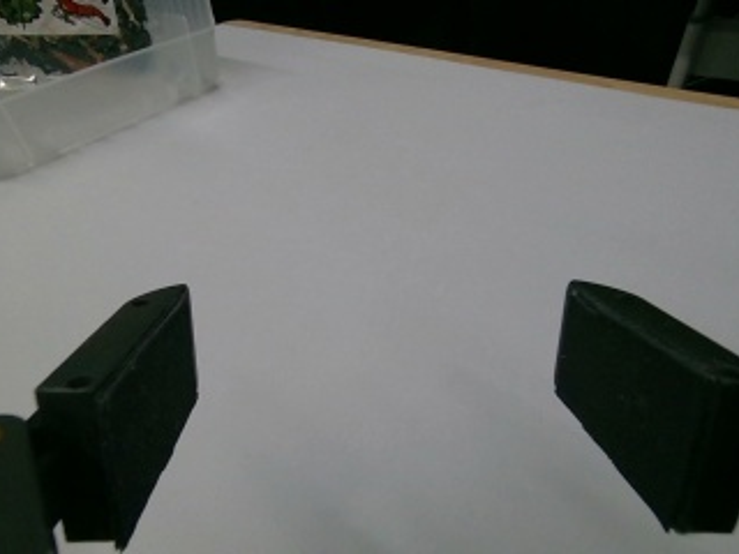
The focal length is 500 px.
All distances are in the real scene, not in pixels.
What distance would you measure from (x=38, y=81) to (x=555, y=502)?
484mm

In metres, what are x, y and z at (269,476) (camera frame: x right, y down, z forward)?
(-0.033, 0.065, 0.162)

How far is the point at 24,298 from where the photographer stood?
0.236m

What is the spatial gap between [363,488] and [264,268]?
0.123 m

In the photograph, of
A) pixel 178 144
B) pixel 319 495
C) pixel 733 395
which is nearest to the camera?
pixel 733 395

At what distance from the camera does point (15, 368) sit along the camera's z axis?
201mm

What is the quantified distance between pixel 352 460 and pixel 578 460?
0.236 ft

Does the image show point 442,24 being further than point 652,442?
Yes

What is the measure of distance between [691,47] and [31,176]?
1647 mm

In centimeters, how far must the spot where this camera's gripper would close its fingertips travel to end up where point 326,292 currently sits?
12.0

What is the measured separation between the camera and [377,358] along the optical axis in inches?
7.86

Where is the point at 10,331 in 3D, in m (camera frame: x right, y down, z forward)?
(-0.165, 0.025, 0.218)

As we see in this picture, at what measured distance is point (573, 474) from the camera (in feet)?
0.525

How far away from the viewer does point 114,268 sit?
0.251 metres

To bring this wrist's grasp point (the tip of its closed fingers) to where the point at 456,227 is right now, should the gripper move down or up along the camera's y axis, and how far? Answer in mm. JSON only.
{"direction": "up", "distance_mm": 32}

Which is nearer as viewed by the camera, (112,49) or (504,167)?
(504,167)

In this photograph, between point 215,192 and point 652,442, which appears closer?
point 652,442

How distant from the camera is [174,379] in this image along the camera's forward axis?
85 mm

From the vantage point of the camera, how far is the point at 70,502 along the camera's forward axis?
0.210 ft

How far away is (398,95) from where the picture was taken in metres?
0.407

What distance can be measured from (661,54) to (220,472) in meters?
2.248

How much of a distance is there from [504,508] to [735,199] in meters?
0.220

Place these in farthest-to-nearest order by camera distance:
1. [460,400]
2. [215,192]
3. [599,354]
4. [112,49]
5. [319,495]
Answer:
1. [112,49]
2. [215,192]
3. [460,400]
4. [319,495]
5. [599,354]

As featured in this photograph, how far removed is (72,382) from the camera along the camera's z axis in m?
0.063

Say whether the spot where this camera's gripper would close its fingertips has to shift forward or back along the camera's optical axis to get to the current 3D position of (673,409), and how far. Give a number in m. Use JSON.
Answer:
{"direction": "back", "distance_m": 0.040}

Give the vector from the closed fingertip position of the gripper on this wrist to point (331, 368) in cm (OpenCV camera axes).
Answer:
(-1.6, 2.9, 8.4)

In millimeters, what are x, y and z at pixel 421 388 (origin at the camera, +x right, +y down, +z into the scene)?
(19, 41, 188)
